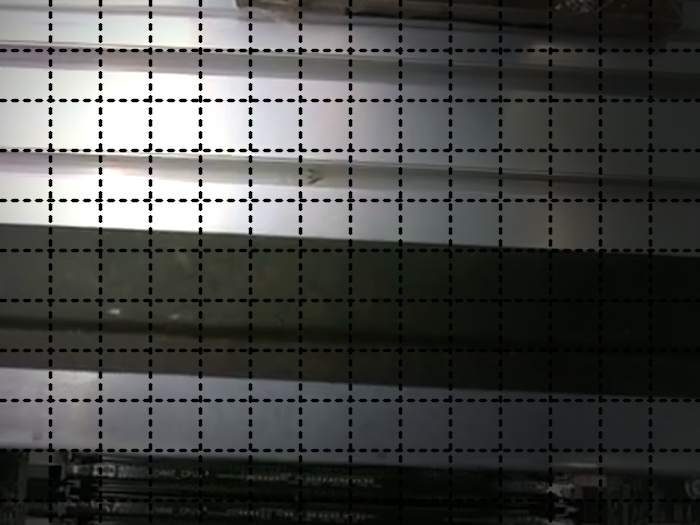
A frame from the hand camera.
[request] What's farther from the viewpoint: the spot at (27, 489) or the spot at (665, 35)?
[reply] spot at (665, 35)
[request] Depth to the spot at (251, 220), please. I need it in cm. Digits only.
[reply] 23.9
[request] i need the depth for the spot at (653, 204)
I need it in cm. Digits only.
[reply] 25.5
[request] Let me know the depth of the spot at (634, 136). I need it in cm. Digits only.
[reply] 26.1
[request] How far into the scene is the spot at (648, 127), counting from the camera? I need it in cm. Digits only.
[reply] 26.2
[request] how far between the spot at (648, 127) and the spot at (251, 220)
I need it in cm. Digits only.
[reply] 14.6
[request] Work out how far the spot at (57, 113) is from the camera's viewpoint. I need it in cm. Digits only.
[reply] 24.2
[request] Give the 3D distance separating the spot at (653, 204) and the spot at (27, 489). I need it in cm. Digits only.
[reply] 22.3
